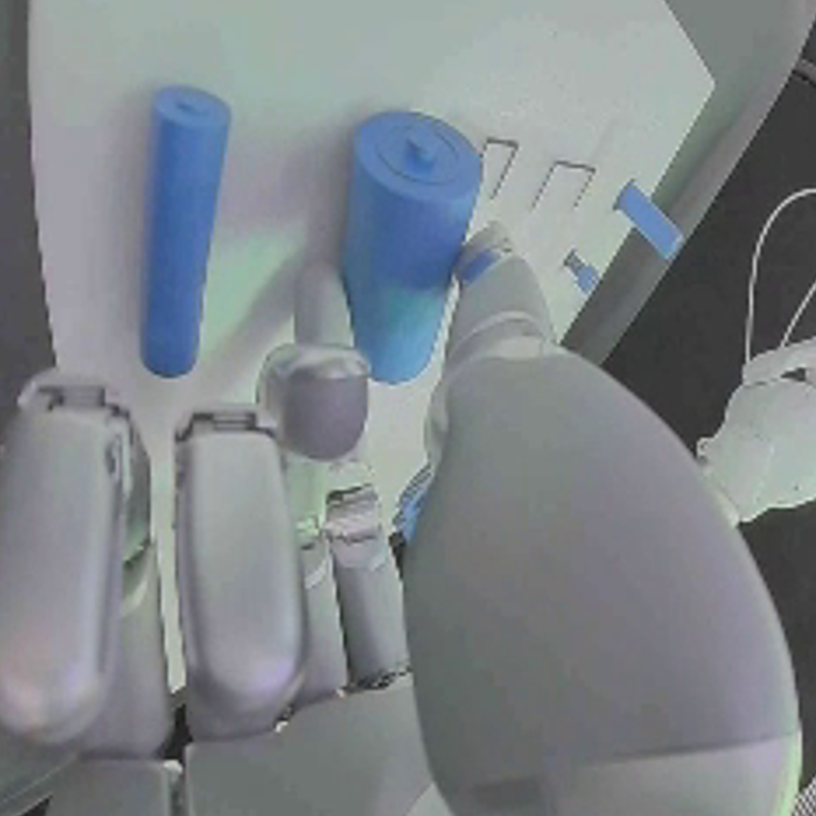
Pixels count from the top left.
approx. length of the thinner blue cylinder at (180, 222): 49 mm
